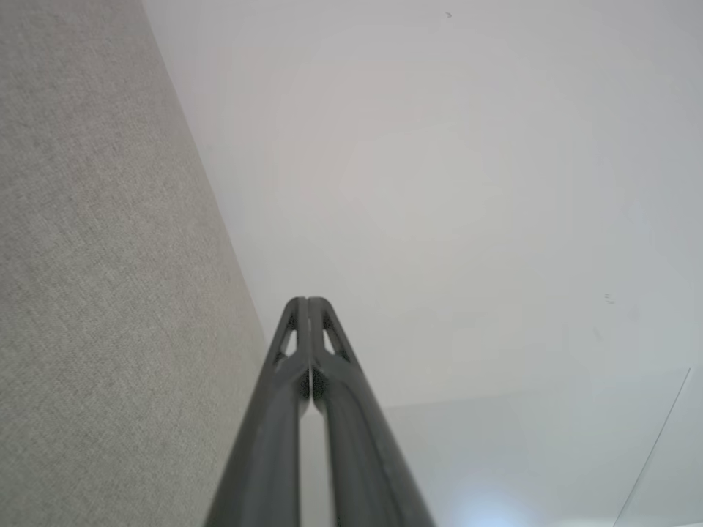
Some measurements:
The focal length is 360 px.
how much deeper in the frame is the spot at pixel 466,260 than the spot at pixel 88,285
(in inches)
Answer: Depth difference is 18.7 inches.
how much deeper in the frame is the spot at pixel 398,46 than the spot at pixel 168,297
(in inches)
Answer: Depth difference is 8.7 inches.
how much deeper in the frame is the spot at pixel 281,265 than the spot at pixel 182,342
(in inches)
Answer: Depth difference is 16.0 inches.
